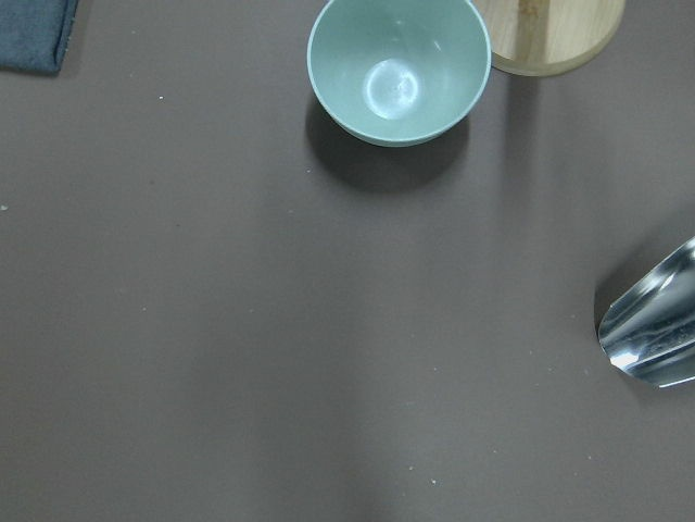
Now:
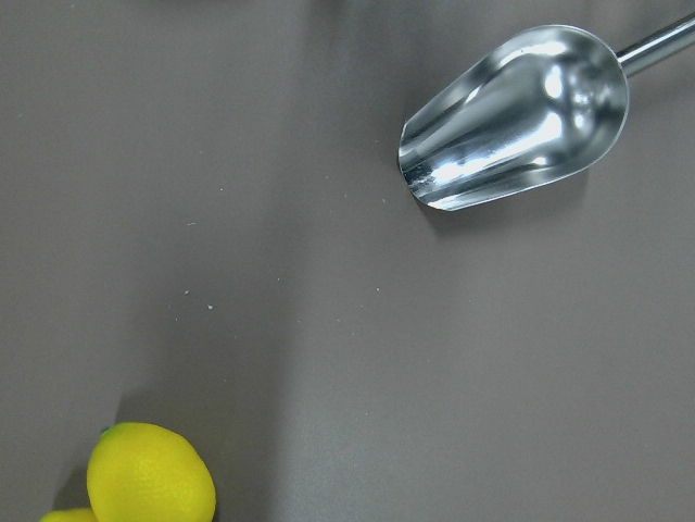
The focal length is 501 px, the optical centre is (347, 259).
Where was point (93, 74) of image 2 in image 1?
[313, 268]
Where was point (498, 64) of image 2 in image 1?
[690, 255]
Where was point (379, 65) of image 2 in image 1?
[569, 247]
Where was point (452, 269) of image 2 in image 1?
[655, 435]
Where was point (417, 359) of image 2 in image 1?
out of view
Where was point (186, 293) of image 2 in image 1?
[408, 466]
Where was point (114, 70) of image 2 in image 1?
[331, 263]
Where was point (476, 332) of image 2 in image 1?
[683, 496]
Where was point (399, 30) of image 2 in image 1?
[583, 215]
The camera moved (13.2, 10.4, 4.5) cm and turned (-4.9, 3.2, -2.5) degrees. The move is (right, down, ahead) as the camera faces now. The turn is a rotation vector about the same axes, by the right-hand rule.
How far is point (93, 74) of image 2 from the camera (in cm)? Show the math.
Match in image 1: (313, 268)
Lens distortion: small
Without the rotation = (313, 268) rotated by (4.9, -3.2, 2.5) degrees = (285, 223)
Shift in x = 285 − 93 = 192 px
Pixels from centre = 285 − 347 = -62 px
Depth = (focal length × move right − pixels from centre × move ahead) / shift = (501 × 13.2 − (-62) × 4.5) / 192 = (6613.2 − (-279)) / 192 = 6892.2 / 192 = 35.9 cm
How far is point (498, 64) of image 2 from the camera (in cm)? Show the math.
Match in image 1: (690, 255)
Lens distortion: small
Without the rotation = (690, 255) rotated by (4.9, -3.2, 2.5) degrees = (652, 227)
Shift in y = 227 − 64 = 163 px
Pixels from centre = 227 − 259 = -32 px
Depth = (focal length × move down − pixels from centre × move ahead) / shift = (501 × 10.4 − (-32) × 4.5) / 163 = (5210.4 − (-144)) / 163 = 5354.4 / 163 = 32.8 cm
